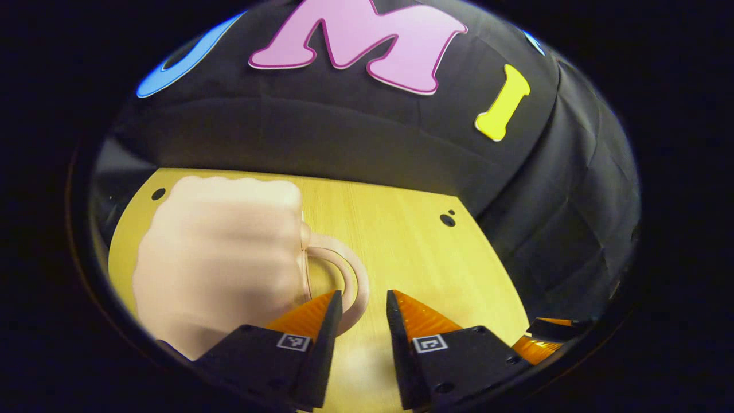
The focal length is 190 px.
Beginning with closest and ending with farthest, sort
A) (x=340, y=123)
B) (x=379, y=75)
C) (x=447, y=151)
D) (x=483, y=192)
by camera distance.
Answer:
(x=379, y=75), (x=340, y=123), (x=447, y=151), (x=483, y=192)

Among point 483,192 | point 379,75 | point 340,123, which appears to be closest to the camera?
point 379,75

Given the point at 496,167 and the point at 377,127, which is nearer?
the point at 377,127

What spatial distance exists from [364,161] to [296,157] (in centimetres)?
16.6

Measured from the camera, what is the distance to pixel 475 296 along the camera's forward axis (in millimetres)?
319

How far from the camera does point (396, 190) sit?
0.554 metres

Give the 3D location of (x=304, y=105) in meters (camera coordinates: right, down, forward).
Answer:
(-0.117, -0.226, 0.285)

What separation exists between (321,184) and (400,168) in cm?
21.8

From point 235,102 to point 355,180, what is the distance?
380 millimetres

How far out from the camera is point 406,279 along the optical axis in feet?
1.097

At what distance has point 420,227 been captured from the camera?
18.22 inches

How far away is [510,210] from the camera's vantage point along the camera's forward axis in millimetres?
629

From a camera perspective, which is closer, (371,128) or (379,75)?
(379,75)

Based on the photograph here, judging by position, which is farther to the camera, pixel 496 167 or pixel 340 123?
pixel 496 167

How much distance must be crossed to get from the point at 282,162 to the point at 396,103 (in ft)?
0.995

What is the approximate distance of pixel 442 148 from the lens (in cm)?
42.6

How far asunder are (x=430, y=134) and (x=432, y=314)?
0.423 m

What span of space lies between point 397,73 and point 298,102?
195mm

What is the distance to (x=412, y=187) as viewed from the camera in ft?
1.788

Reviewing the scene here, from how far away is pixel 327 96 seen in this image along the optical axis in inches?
10.97

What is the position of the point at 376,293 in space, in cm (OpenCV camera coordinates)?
(1.9, 17.0, 29.5)

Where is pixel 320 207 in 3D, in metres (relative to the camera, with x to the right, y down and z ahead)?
(-0.108, -0.007, 0.425)

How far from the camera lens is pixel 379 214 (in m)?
0.462
